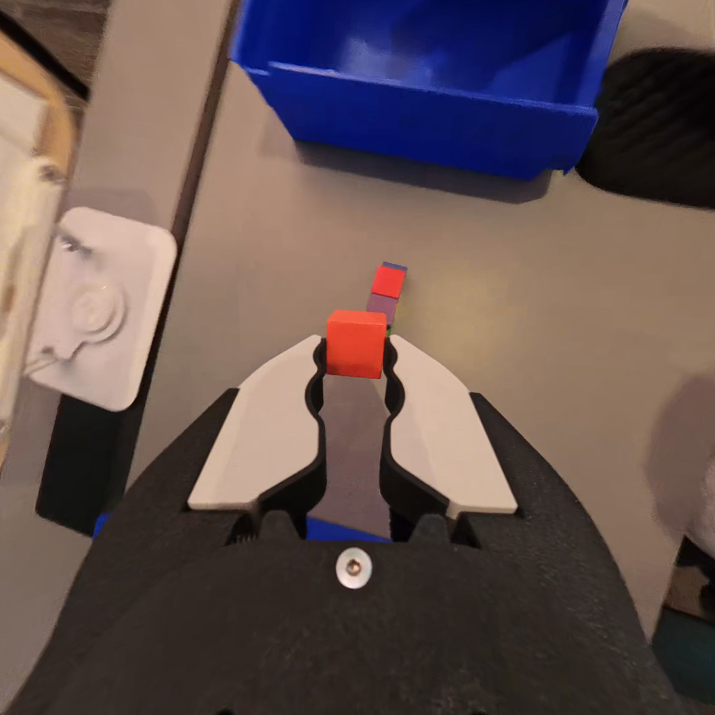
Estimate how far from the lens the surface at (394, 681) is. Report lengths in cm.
3.9 centimeters.
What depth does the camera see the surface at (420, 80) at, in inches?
12.4 inches.
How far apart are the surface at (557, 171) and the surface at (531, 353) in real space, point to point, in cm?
18.4 centimeters.
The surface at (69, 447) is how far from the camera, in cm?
37.8 centimeters.
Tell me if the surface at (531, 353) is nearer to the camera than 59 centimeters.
Yes.
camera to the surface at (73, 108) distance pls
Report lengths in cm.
119.0 centimeters.
